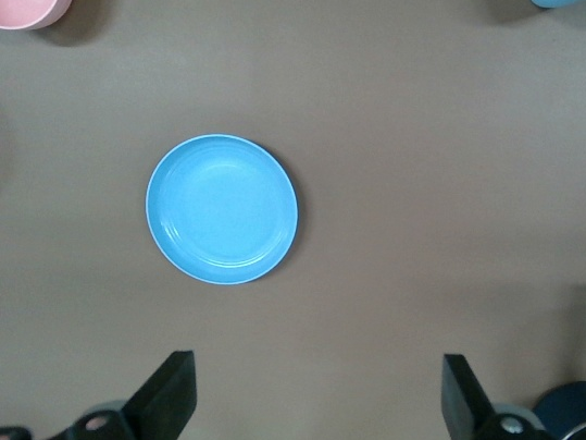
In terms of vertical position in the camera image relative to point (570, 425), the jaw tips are further up.
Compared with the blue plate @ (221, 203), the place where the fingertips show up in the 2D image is lower.
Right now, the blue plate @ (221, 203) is 43 cm from the gripper tips.
